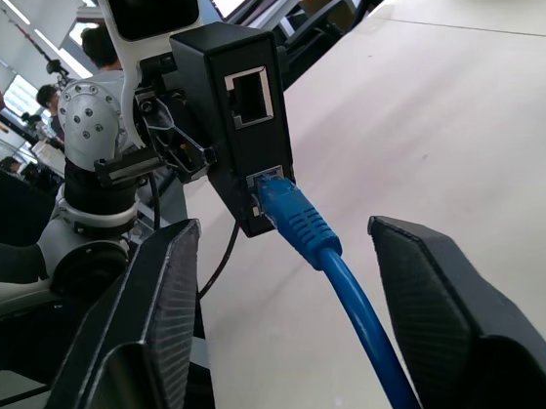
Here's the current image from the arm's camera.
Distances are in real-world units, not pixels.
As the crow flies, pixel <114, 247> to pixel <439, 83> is thirty-four centimetres.
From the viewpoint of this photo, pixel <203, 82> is thirteen centimetres away.
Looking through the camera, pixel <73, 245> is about thirty centimetres away.
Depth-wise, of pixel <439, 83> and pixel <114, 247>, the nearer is pixel <114, 247>.
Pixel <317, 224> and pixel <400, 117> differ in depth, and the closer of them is pixel <317, 224>.
